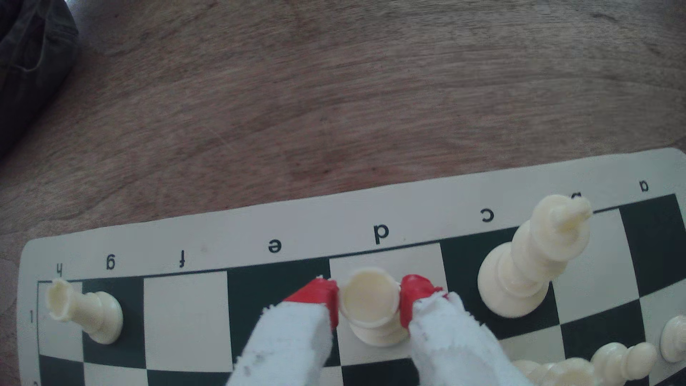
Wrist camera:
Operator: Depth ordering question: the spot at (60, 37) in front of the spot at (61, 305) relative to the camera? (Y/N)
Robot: N.
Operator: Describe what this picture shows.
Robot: A gripper with white fingers and red tips reaches over a green and white chessboard with cream pieces on a brown wooden surface.
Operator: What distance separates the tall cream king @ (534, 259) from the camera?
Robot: Close to 99 mm.
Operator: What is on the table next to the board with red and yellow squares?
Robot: The board's squares are dark green and white, not red and yellow, and a dark object sits in the upper left corner beyond it.
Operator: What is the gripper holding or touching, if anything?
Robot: The gripper has its red fingertips around a cream chess piece with a round, hollow-looking top.
